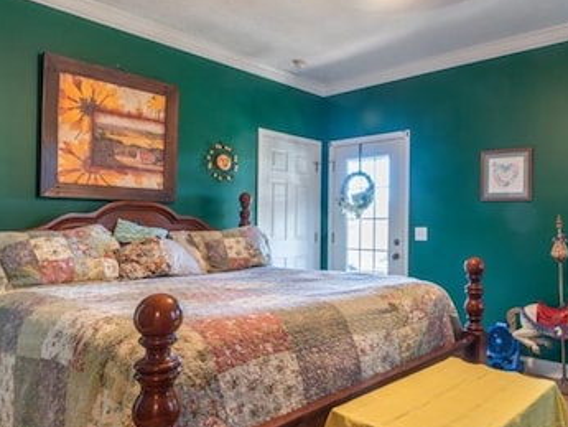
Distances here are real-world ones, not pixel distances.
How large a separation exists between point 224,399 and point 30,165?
2527mm

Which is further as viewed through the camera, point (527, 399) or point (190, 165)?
point (190, 165)

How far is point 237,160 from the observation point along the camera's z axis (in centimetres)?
444

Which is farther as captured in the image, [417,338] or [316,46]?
[316,46]

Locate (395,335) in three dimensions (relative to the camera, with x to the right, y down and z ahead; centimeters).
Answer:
(54, 58, 215)

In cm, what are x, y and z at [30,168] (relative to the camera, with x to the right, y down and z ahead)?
(-162, -30, 342)

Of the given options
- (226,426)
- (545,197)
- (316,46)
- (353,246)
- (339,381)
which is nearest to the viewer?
(226,426)

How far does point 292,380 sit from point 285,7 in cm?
267

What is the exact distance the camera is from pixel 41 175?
135 inches

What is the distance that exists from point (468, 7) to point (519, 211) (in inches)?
65.7

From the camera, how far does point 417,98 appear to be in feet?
14.2

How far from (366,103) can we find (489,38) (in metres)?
1.47

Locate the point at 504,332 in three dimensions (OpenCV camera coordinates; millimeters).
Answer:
(1718, 923, 3344)

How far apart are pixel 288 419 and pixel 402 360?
2.45ft

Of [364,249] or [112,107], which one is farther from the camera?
[364,249]

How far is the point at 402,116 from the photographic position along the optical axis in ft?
14.6

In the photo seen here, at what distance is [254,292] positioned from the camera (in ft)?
7.78

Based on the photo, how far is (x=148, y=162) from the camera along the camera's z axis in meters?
3.89

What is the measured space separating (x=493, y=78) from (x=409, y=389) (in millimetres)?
3067

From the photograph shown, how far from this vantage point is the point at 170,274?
3.23 meters

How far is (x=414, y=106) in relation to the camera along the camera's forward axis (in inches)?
171

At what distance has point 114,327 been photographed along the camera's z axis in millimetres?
1688

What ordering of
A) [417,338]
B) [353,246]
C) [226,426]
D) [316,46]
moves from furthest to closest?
[353,246] > [316,46] > [417,338] > [226,426]
